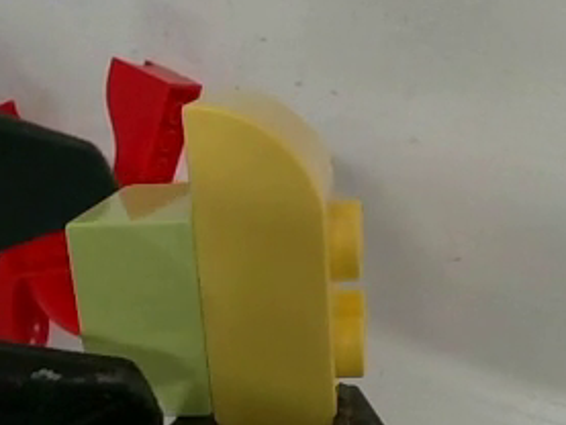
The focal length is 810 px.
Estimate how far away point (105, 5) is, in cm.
22.2
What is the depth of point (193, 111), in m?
0.110
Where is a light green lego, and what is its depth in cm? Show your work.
Position in the image: (131, 244)
Edges: (78, 310), (198, 297)
Apparent span = √((198 − 78)² + (310 − 297)²) = 121 px
Physical span ≈ 1.8 cm
Distance = focal length × physical span ÷ apparent span = 810 × 1.8 ÷ 121 = 12.0 cm
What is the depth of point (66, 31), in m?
0.229
